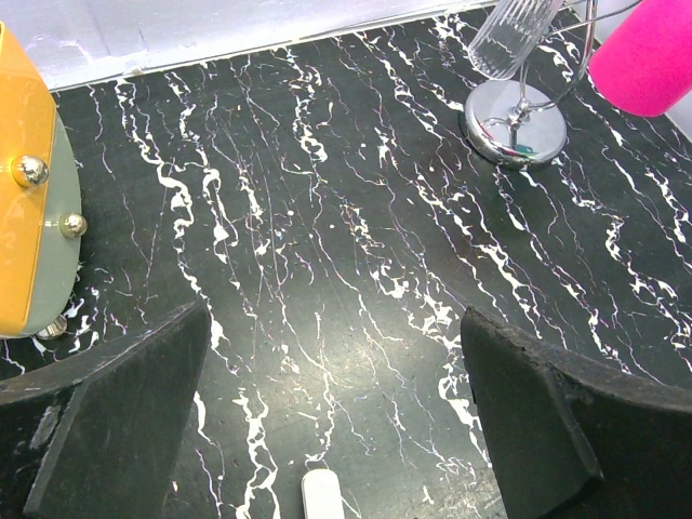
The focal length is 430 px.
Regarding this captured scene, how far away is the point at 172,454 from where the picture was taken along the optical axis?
4.71 inches

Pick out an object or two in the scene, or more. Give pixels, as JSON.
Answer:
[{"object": "wine glass rack", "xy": [518, 121]}]

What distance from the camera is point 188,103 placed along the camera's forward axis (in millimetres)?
524

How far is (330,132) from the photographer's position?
0.534 metres

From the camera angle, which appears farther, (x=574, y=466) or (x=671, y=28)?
(x=671, y=28)

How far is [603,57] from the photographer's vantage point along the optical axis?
1.148 ft

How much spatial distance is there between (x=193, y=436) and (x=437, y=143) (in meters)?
0.438

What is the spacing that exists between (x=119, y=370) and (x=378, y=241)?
1.310 ft

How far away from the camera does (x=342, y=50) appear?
60.1cm

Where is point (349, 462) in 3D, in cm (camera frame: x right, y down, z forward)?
(1.0, 17.9, 37.7)

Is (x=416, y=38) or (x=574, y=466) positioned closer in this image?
(x=574, y=466)

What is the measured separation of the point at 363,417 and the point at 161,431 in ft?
1.015

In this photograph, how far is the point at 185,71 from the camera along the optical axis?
0.545 meters

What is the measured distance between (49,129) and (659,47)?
1.619ft

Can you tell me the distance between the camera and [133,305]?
1.345 feet

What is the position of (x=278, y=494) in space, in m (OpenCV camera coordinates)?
(-0.051, 0.198, 0.359)

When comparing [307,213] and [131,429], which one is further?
[307,213]

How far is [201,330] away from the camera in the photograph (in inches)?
5.73
